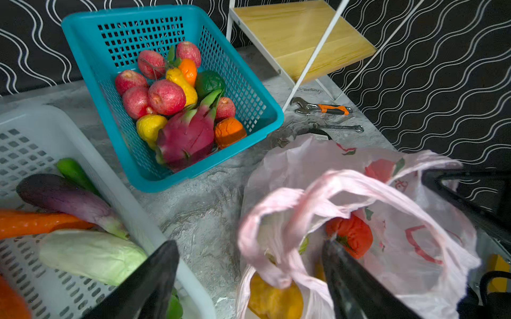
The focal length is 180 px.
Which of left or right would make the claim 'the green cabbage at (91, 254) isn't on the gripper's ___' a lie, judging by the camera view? Left
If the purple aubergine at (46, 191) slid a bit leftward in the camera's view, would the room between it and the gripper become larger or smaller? Larger
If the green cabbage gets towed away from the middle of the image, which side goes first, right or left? Left
